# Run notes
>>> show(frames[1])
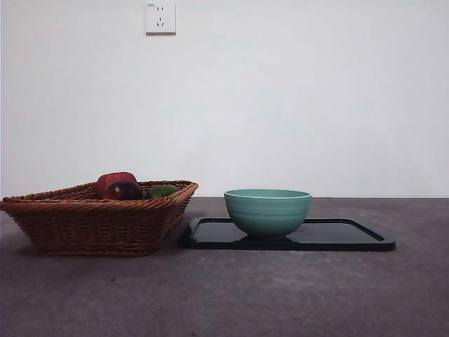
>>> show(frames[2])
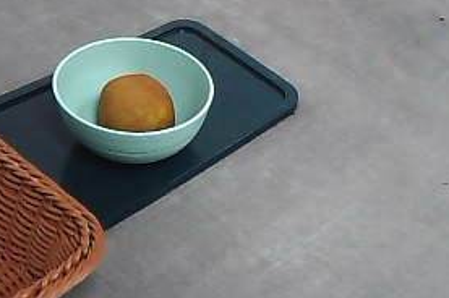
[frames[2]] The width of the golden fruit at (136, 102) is 56 mm.
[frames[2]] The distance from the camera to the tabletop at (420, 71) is 748 mm.
